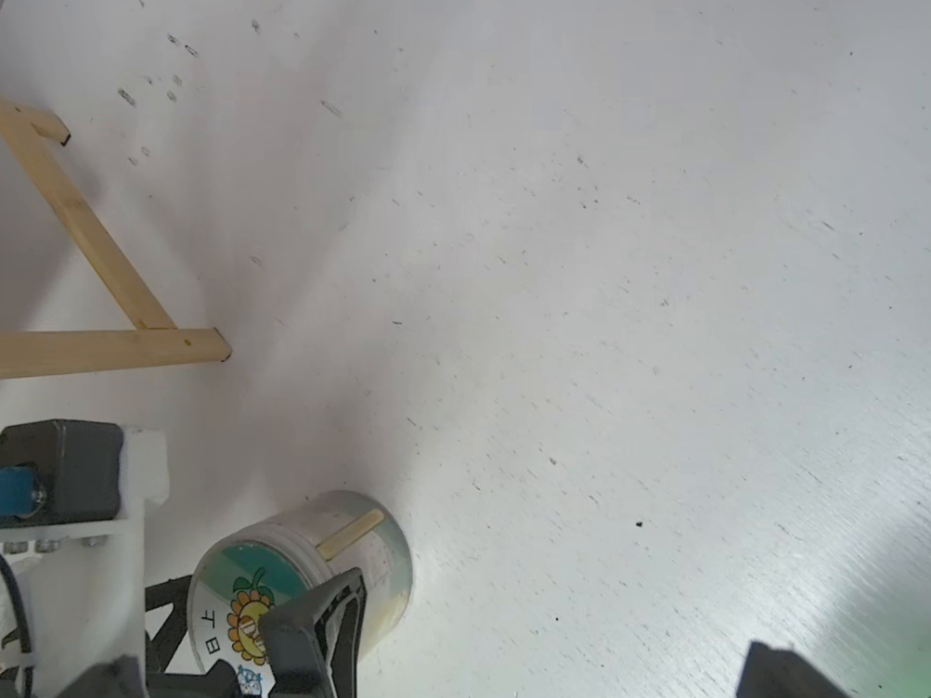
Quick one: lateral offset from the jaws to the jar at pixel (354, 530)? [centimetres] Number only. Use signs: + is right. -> -2.2
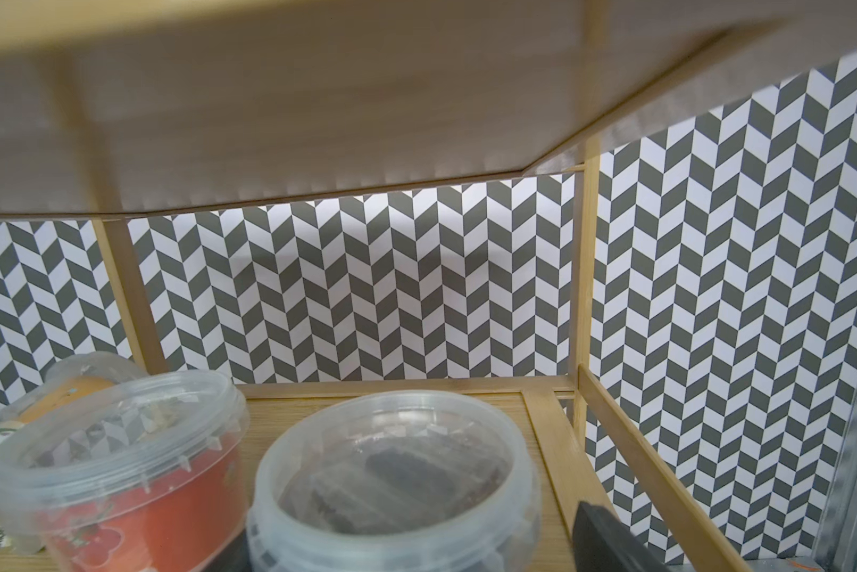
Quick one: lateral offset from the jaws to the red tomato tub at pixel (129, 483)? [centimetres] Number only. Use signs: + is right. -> -8.0
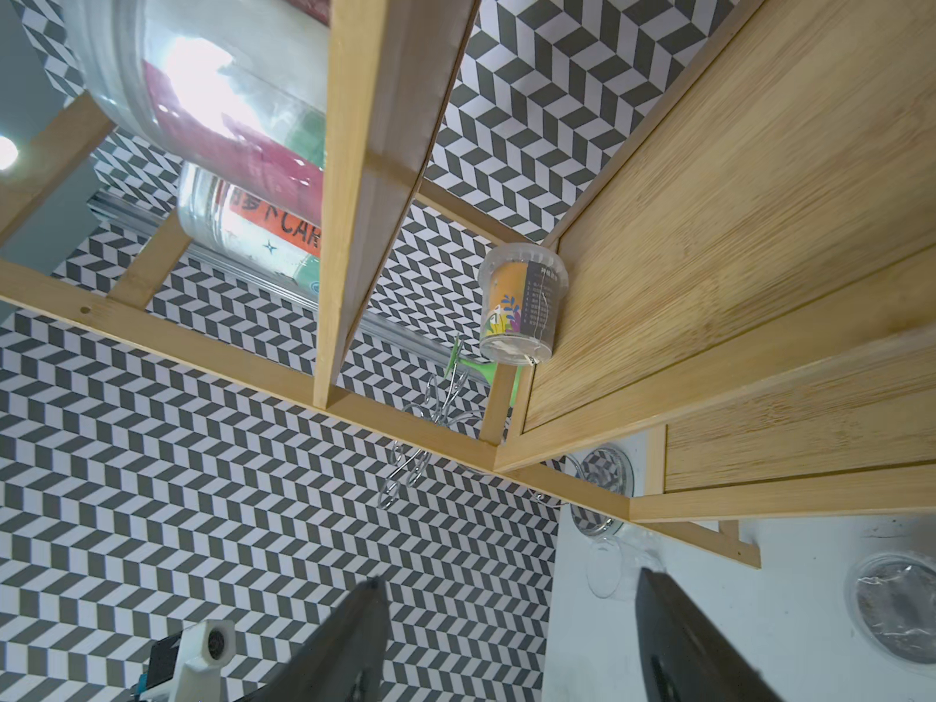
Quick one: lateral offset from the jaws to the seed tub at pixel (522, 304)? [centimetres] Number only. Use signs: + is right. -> 2.9
